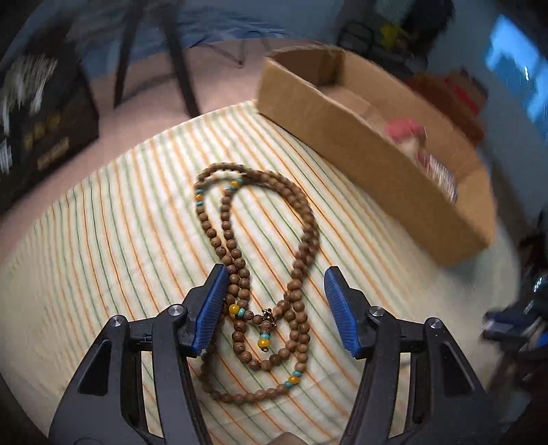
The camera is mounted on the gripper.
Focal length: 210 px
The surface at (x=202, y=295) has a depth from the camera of 8.5 cm.
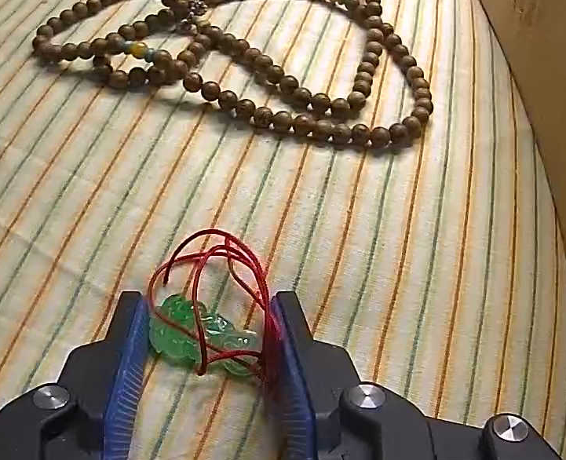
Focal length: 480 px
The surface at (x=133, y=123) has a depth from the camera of 14.8 cm.
